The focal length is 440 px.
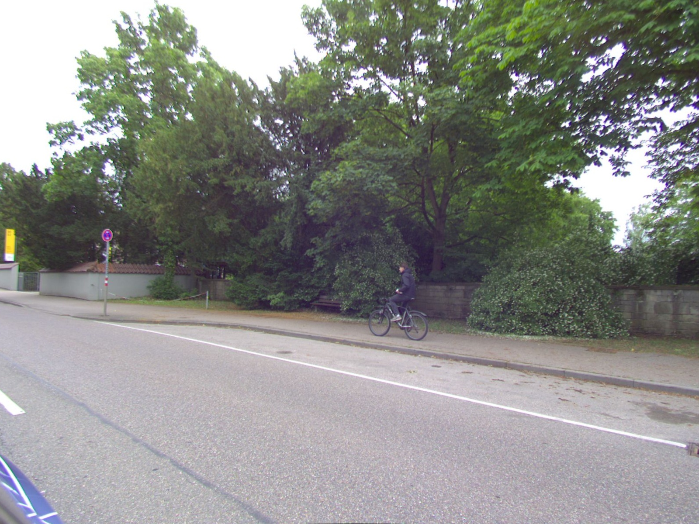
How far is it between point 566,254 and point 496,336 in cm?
275

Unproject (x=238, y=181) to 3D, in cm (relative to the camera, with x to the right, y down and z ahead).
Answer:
(-421, -296, 1666)

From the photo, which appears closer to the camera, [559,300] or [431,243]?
[559,300]

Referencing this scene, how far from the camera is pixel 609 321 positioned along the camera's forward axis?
11.2m

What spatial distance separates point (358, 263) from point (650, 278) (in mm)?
9138

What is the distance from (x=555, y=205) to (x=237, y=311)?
44.8 ft

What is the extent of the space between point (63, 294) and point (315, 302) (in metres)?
17.1

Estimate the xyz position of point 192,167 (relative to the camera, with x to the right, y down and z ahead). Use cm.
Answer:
(-577, -339, 1613)

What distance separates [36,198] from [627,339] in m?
30.2

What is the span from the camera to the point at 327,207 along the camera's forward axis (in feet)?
44.0

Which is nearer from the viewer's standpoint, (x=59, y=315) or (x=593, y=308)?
(x=593, y=308)

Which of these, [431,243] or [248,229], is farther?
[248,229]

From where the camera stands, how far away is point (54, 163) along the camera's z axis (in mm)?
22484

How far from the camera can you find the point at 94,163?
21.4 meters

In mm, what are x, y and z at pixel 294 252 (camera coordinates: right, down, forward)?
(-2326, -398, 18501)

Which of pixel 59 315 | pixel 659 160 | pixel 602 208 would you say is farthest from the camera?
pixel 602 208

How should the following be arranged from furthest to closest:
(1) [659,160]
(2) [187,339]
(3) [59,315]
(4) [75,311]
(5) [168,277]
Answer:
(5) [168,277] > (4) [75,311] > (3) [59,315] > (1) [659,160] > (2) [187,339]

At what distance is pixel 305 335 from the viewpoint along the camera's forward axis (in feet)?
37.3

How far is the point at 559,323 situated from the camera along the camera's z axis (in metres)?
11.1

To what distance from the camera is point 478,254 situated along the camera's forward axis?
1903 centimetres

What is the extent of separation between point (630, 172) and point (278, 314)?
41.8 feet

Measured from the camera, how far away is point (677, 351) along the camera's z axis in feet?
29.5

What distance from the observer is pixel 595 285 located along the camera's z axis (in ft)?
36.9
